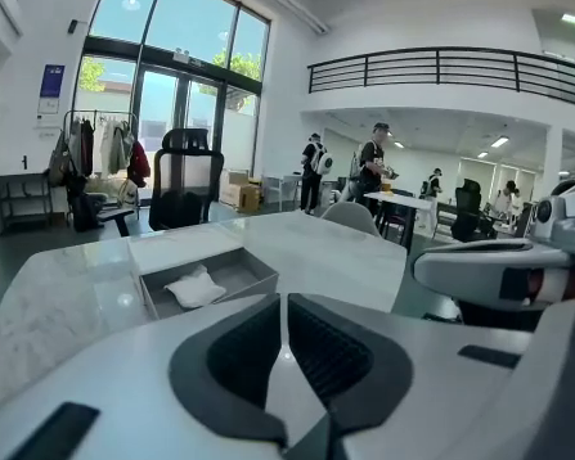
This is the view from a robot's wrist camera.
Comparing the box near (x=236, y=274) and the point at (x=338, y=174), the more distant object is the point at (x=338, y=174).
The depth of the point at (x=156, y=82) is 2.2 meters.
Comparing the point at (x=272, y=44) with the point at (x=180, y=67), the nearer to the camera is the point at (x=180, y=67).
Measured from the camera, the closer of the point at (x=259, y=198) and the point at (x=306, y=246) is the point at (x=306, y=246).
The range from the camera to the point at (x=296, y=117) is 4.2 meters.
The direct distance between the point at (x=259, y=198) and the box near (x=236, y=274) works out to 3.5 meters.
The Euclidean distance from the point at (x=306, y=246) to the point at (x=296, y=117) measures 4.5 meters.
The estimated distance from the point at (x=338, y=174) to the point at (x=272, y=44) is 4.1 meters.
